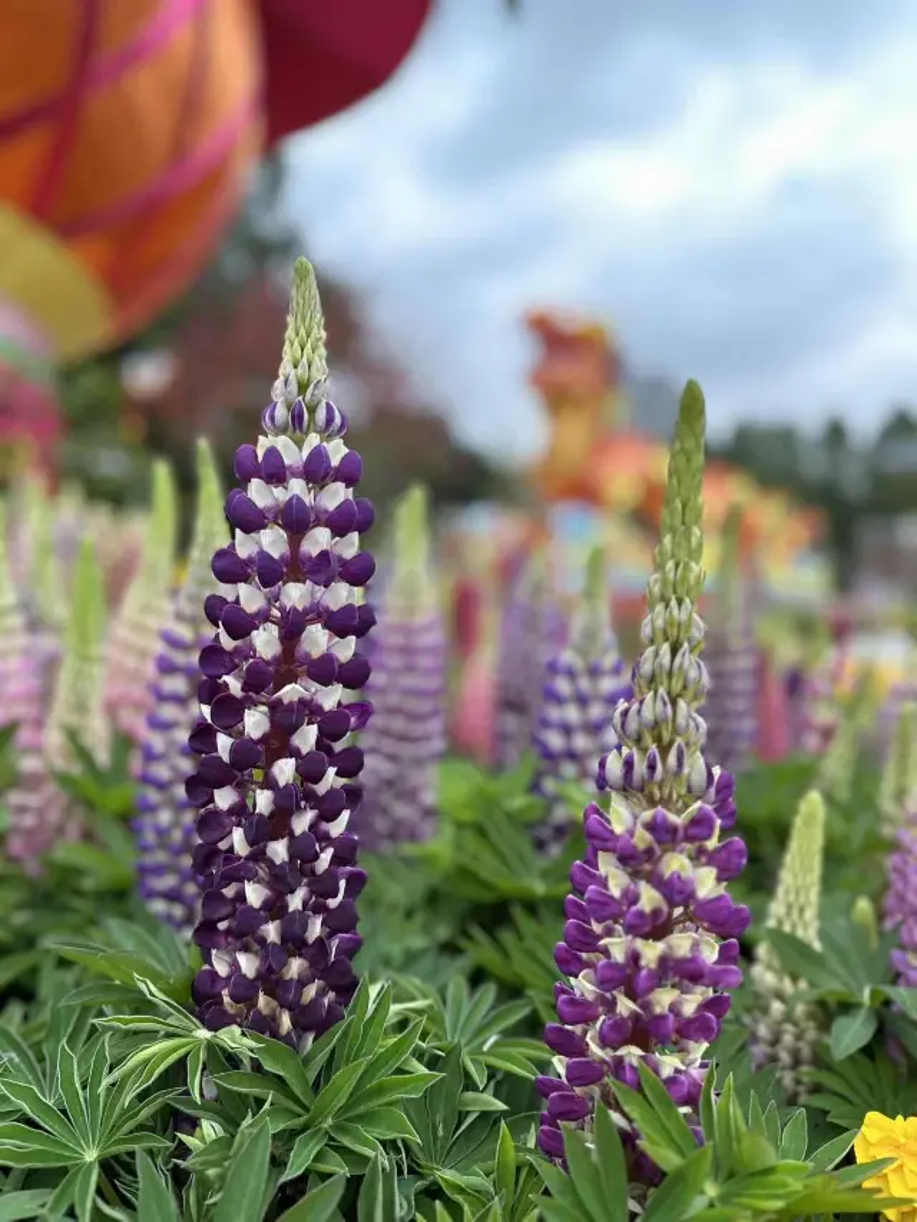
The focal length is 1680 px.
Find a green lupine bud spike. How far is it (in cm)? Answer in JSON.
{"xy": [770, 977], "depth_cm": 81.9}
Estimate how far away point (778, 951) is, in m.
0.811
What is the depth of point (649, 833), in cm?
63.8
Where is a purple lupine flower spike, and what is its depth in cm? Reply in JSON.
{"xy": [652, 858], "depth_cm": 63.9}
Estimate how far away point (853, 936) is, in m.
0.848
